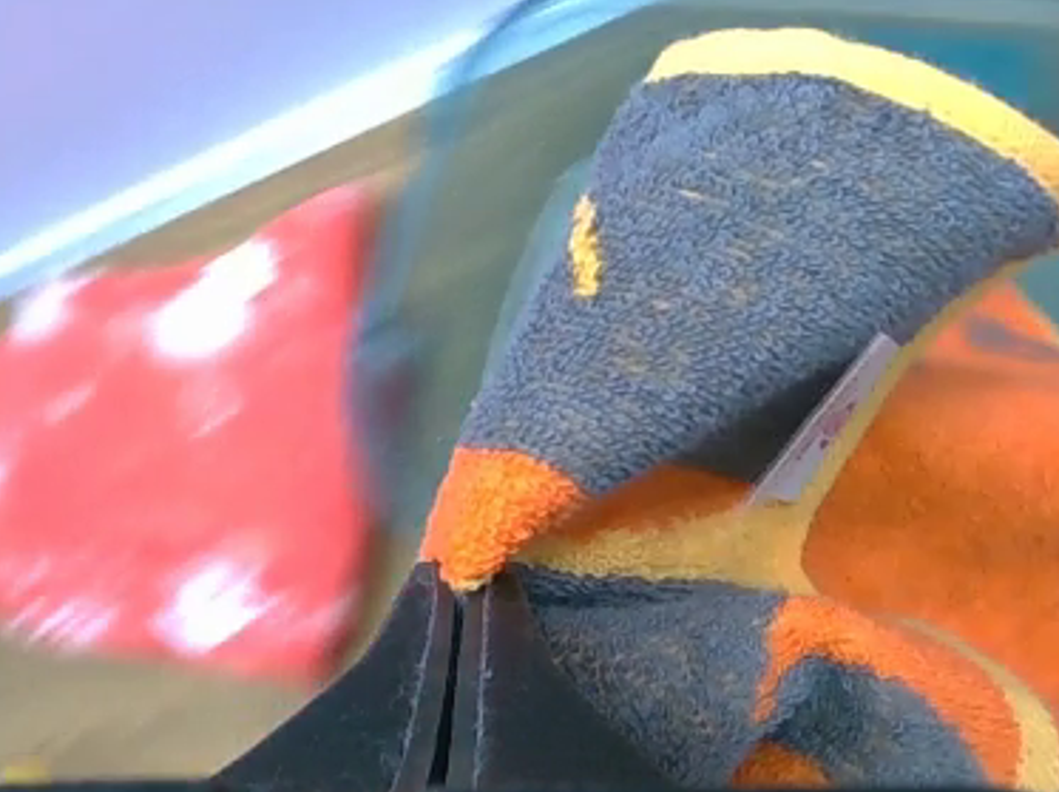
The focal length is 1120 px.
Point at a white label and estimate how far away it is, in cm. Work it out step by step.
Pixel: (785, 478)
Edge pixels: (769, 502), (891, 342)
Span in the image = sqrt((891 - 769)^2 + (502 - 342)^2) = 201 px
True span ≈ 2.4 cm
Depth = focal length * true span / span in the image = 1120 * 2.4 / 201 = 13.4 cm
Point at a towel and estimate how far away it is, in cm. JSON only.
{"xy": [830, 623], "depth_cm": 12.6}
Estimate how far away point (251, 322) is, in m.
0.596
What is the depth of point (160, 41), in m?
0.590
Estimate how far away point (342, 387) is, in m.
0.545
